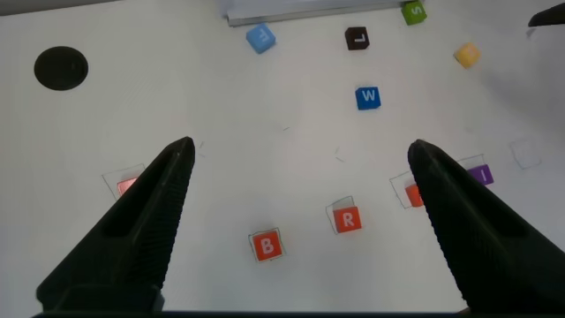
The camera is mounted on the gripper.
- If someone said the orange tile at pixel 346,215 is to the right of the block at pixel 261,39 in this photo, would they be wrong?
- no
- To push the block at pixel 261,39 closer to the orange tile at pixel 346,215, which way in the camera image should the gripper shove it, right or left?
- right
